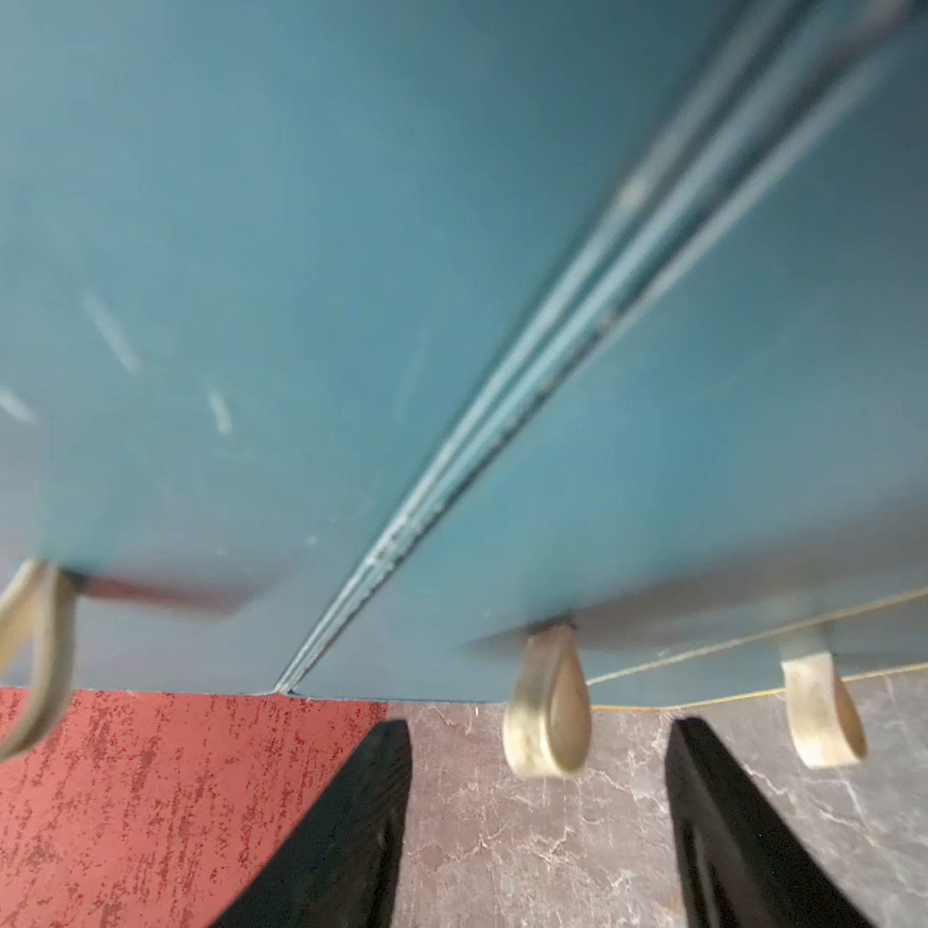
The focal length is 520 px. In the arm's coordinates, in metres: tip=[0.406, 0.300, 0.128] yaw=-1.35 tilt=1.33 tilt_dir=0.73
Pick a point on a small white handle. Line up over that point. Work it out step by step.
Small white handle: at (31, 610)
Where the gripper would land: (913, 769)
Offset right in the image ≈ 0.016 m (measured parallel to the ground, though from here the point appears left of the landing spot)
Offset up in the image ≈ 0.011 m
Image right, in the arm's axes = (cos(yaw), sin(yaw)) = (cos(-1.35), sin(-1.35)) = (0.219, -0.976)
Image up, in the arm's axes = (-sin(yaw), cos(yaw)) = (0.976, 0.219)
Move = offset right × image right + offset up × image up = 0.016 × (0.219, -0.976) + 0.011 × (0.976, 0.219) = (0.014, -0.013) m
New position = tip + move = (0.406, 0.300) + (0.014, -0.013) = (0.420, 0.287) m
Length of the move = √(0.014² + (-0.013)²) = 0.019 m
Lined up already (within 0.02 m)? 0.019 < 0.02, so yes
